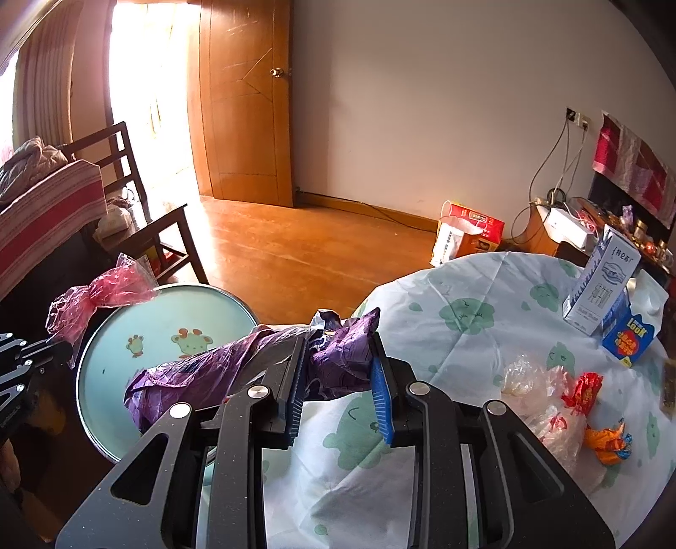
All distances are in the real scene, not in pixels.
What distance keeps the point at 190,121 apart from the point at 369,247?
5.840ft

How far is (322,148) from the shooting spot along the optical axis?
158.4 centimetres

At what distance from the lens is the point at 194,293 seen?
0.27m

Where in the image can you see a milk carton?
(600, 283)

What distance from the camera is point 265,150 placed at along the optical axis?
1.59 metres

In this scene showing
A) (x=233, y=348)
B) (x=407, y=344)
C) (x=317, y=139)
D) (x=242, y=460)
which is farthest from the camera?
(x=317, y=139)

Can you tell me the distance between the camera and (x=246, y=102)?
54.91 inches

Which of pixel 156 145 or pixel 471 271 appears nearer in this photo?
pixel 471 271

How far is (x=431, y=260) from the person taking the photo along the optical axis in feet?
4.48

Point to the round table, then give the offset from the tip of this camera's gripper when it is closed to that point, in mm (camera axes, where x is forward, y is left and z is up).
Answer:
(486, 338), offset (81, -141, -21)

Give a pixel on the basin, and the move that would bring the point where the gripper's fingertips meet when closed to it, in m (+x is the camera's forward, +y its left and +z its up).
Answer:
(127, 321), offset (0.111, 0.253, -0.018)

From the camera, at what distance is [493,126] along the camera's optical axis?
42.44 inches

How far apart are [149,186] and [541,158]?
377.4 centimetres

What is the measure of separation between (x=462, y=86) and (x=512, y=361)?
4.929 ft

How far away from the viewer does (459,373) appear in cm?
18.3

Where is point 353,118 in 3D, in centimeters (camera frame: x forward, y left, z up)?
(138.7, -11.6, 97.8)

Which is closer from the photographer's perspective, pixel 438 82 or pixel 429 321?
pixel 429 321

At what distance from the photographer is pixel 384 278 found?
1.25 m

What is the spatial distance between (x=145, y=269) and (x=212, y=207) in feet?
6.42

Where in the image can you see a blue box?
(630, 338)

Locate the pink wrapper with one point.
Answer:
(97, 292)

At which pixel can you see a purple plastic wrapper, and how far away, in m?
(233, 370), 0.105 m

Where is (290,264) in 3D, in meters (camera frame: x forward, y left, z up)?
(1.315, 0.222, 0.067)
